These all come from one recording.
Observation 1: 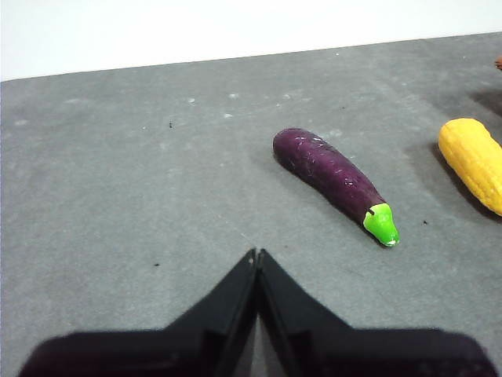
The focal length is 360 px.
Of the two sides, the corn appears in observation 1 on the right.
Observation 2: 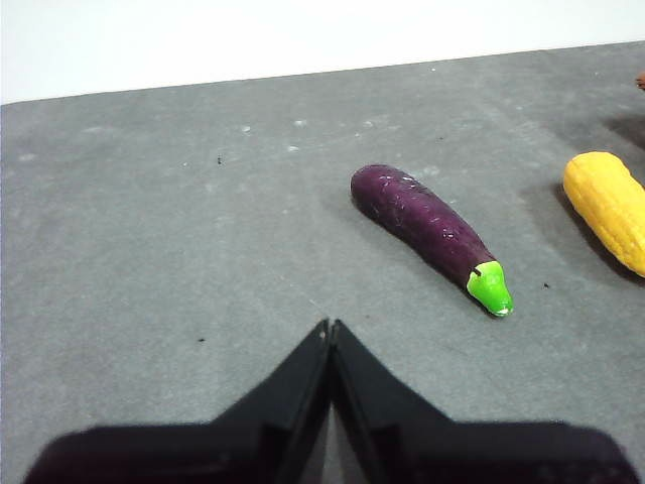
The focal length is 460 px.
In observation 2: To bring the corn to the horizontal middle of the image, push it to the left.
